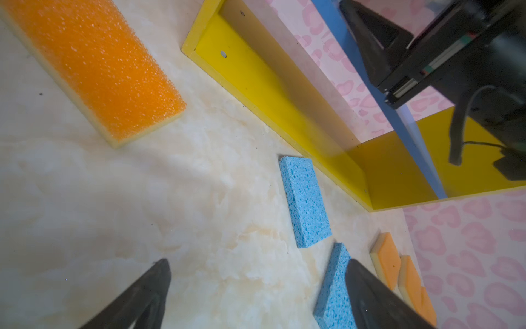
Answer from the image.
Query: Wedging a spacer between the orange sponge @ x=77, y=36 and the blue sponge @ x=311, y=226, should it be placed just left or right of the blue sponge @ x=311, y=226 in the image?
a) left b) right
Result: a) left
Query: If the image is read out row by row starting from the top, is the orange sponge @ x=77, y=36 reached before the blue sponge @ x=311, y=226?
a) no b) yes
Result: b) yes
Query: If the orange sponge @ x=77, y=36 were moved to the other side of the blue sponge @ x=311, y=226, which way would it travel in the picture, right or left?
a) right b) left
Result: a) right
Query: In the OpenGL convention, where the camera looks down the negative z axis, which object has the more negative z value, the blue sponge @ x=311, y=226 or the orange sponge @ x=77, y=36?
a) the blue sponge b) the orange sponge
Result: a) the blue sponge
